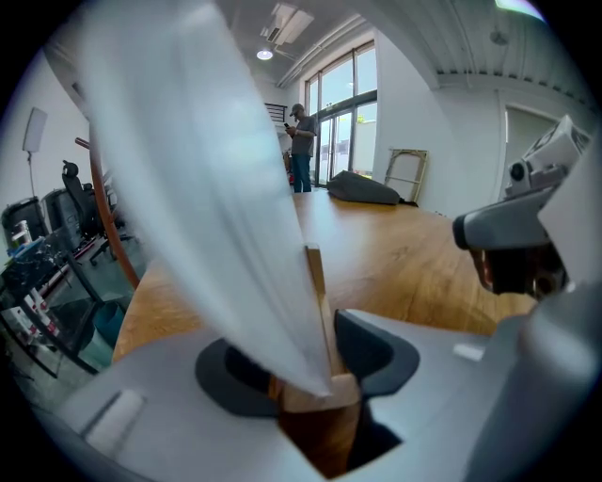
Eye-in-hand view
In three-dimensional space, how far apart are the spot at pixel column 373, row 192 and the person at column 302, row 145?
Roughly 5.9 feet.
